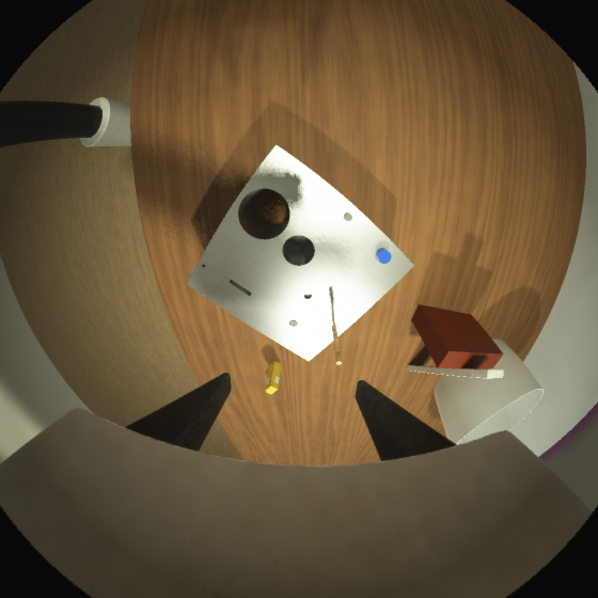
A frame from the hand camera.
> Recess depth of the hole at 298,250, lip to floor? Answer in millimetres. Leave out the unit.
67
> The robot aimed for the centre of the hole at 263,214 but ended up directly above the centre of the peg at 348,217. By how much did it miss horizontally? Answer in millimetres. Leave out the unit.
83
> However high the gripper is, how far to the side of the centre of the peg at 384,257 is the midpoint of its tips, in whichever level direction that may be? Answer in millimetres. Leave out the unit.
89
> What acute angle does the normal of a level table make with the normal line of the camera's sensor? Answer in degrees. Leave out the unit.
31
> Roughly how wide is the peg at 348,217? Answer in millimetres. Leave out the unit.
8
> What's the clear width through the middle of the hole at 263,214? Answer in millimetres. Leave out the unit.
53
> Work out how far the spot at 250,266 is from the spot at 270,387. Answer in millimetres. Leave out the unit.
226
